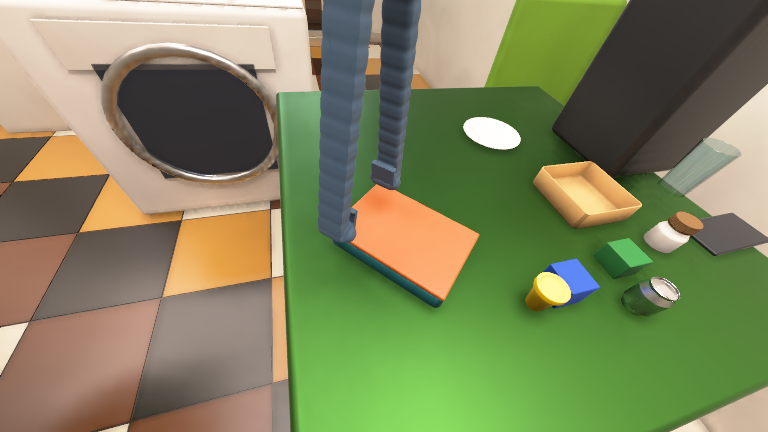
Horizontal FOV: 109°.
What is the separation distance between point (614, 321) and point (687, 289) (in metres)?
0.178

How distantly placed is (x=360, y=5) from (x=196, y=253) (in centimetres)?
133.8

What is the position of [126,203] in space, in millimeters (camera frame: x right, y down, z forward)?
(-1258, -61, 1351)

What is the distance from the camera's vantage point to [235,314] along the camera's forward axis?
41.61 inches

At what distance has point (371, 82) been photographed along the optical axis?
251.6cm

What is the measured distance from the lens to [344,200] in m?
0.295

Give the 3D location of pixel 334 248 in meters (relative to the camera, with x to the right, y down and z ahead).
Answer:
(-0.081, 0.053, 0.450)

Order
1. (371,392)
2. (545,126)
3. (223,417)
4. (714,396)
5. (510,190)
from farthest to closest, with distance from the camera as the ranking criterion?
1. (223,417)
2. (545,126)
3. (510,190)
4. (714,396)
5. (371,392)

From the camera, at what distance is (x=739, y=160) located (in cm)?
80.6

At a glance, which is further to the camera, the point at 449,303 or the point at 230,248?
the point at 230,248

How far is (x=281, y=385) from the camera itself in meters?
0.921

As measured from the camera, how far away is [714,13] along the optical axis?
445mm

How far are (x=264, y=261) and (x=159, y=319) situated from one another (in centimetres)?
40.4

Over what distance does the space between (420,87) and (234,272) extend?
7.238 feet

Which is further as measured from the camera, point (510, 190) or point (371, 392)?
point (510, 190)

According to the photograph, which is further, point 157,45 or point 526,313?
point 157,45

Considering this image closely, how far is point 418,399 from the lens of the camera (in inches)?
12.75

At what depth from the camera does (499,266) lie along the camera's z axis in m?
0.459

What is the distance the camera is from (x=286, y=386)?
0.921m

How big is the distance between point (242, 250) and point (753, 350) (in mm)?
1446

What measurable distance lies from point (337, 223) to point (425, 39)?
280.8 cm

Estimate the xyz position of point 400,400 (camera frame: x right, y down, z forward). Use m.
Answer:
(0.019, 0.215, 0.322)

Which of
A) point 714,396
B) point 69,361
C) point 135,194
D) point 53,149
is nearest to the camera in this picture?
point 714,396
